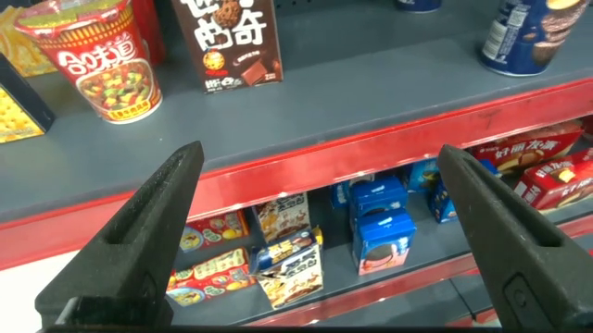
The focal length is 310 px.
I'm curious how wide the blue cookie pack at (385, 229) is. 11.5 centimetres
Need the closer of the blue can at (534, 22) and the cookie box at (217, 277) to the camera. the blue can
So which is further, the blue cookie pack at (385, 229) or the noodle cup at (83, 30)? the blue cookie pack
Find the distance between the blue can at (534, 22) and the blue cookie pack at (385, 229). 35.2 centimetres
